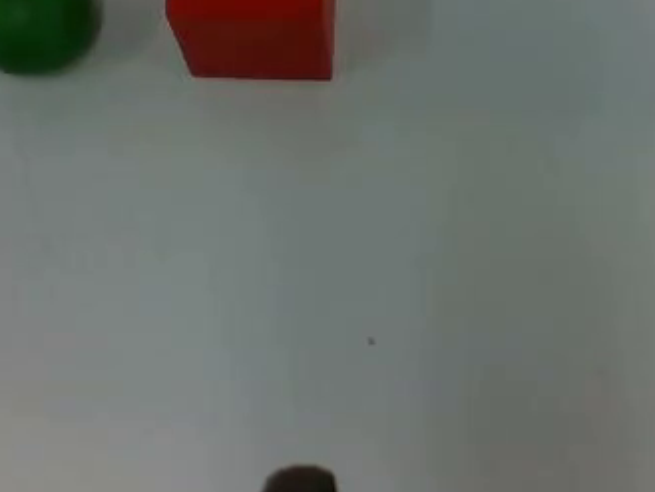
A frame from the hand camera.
the spot at pixel (359, 315) depth: 39.1 centimeters
direct distance the spot at pixel (301, 309)–the spot at pixel (506, 82): 10.6 centimeters
depth at the spot at pixel (423, 313): 39.0 centimeters
the spot at pixel (506, 82) depth: 41.3 centimeters
the spot at pixel (301, 309) distance from lens: 39.2 centimeters
the spot at pixel (180, 299) → the spot at pixel (14, 417) length: 6.2 centimeters
the spot at pixel (554, 397) camera distance: 37.9 centimeters
